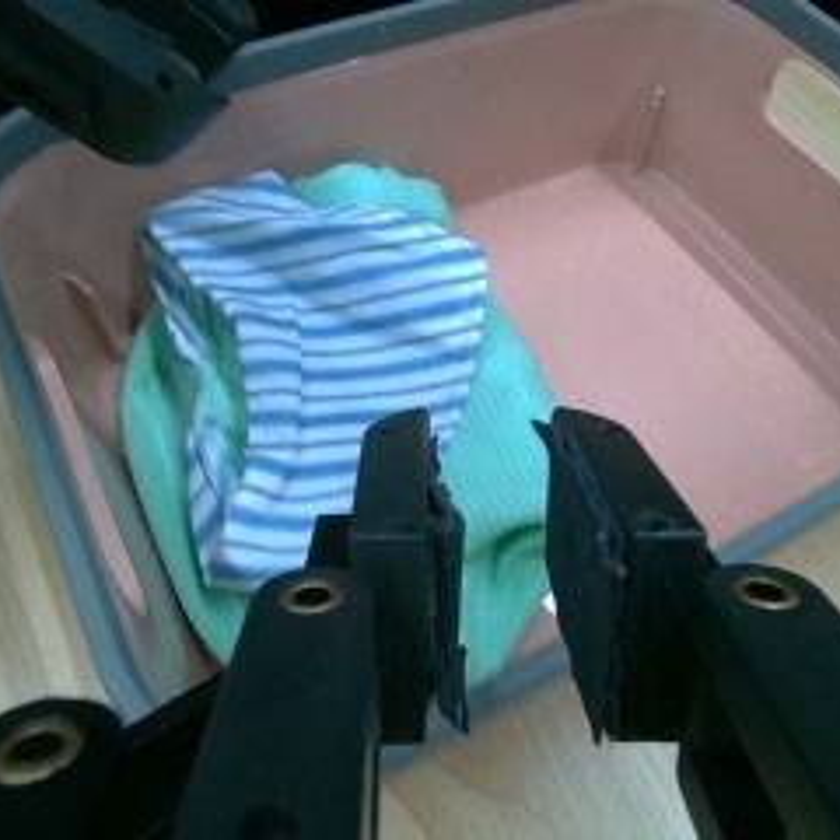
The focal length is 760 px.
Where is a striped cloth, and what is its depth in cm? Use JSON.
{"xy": [320, 302], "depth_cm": 24.2}
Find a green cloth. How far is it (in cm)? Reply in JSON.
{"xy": [495, 456], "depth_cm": 22.5}
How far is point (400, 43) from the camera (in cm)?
24.5
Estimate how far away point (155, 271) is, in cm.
24.7
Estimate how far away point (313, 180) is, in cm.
25.8
